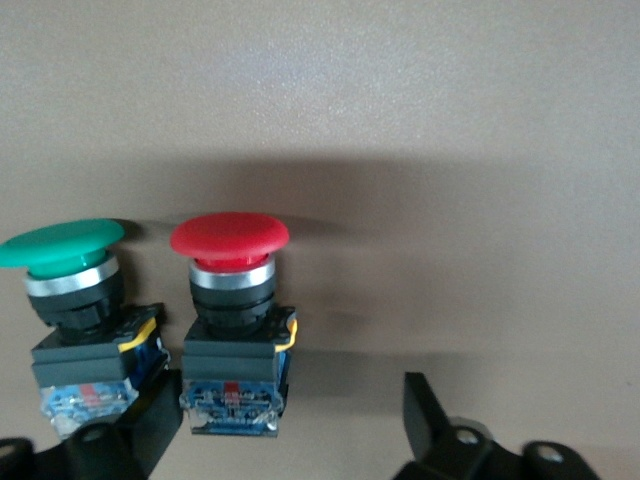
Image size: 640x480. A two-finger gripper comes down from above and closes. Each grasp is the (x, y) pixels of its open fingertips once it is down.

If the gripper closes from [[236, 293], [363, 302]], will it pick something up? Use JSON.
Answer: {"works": false, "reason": "finger_hits_object"}

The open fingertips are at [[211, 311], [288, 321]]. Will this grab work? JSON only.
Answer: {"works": false, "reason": "too_narrow"}

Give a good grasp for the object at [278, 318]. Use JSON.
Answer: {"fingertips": [[170, 315], [325, 316]]}

